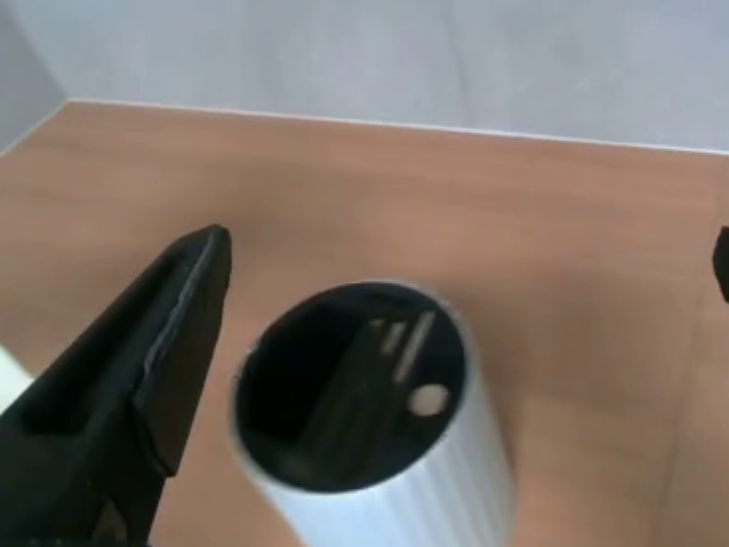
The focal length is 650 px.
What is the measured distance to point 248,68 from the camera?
0.976 m

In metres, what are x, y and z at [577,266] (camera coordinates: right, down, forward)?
(0.226, -0.007, 0.668)

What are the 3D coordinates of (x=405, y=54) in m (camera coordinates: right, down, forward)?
(0.053, -0.284, 0.827)

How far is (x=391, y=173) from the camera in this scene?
869 millimetres

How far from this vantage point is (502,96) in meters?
0.808

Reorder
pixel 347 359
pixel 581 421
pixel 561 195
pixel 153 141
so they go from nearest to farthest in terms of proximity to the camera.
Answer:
pixel 347 359 < pixel 581 421 < pixel 561 195 < pixel 153 141

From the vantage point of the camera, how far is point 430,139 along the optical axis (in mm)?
891

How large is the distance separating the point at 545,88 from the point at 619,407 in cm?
41.0

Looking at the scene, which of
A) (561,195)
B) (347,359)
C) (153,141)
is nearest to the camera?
(347,359)

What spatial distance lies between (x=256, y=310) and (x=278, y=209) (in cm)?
18.5

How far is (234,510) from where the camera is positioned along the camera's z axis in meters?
0.579

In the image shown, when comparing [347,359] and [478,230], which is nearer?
[347,359]

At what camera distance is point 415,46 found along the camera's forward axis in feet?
2.655

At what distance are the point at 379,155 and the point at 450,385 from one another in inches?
23.11

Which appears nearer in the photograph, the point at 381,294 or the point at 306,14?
the point at 381,294

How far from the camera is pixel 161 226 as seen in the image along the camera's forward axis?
906 mm

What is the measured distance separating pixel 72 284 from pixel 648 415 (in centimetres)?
72.2

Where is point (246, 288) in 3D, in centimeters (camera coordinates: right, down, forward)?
(-13.6, 1.7, 77.4)

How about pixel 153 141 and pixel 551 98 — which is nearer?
pixel 551 98

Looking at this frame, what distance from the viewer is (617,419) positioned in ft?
1.775

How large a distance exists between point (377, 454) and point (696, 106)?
0.588 m

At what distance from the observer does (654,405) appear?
0.540m

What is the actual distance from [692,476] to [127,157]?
0.935 metres
